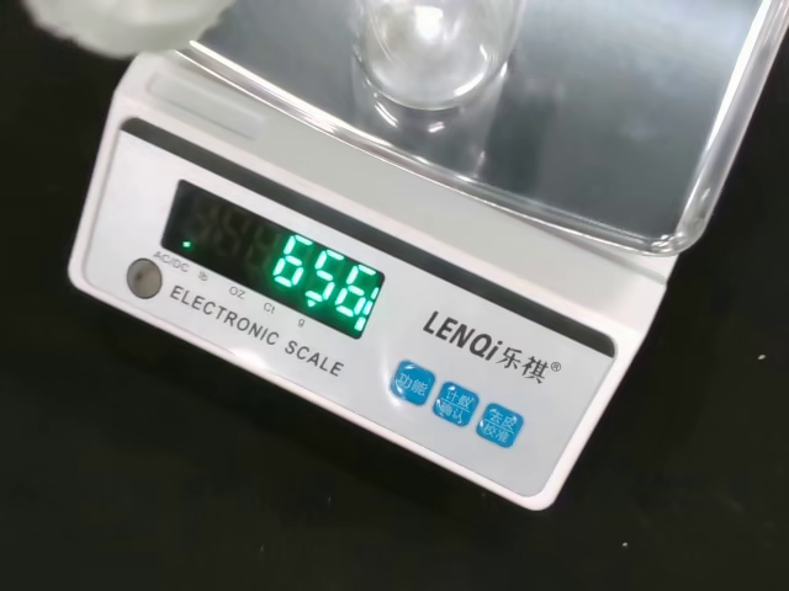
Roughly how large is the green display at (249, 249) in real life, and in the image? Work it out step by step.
Real span ~ 7.6 cm
Edges: (171, 212), (373, 307)
Span in pixels = sqrt((373 - 171)**2 + (307 - 212)**2) = 223 px
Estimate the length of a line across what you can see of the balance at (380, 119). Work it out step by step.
Real span ~ 16.3 cm
Edges: (206, 34), (673, 263)
Span in pixels = sqrt((673 - 206)**2 + (263 - 34)**2) = 520 px
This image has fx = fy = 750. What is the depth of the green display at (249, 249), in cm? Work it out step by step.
Depth = focal length * real span / span in pixels = 750 * 7.6 / 223 = 25.6 cm
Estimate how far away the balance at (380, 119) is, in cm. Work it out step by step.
Depth = focal length * real span / span in pixels = 750 * 16.3 / 520 = 23.5 cm
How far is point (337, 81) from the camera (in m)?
0.235
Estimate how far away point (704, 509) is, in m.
0.280
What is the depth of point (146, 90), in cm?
25.0
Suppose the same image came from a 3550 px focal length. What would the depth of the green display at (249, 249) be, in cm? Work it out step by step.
Depth = focal length * real span / span in pixels = 3550 * 7.6 / 223 = 121.0 cm
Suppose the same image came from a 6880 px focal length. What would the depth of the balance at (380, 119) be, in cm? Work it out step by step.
Depth = focal length * real span / span in pixels = 6880 * 16.3 / 520 = 215.7 cm
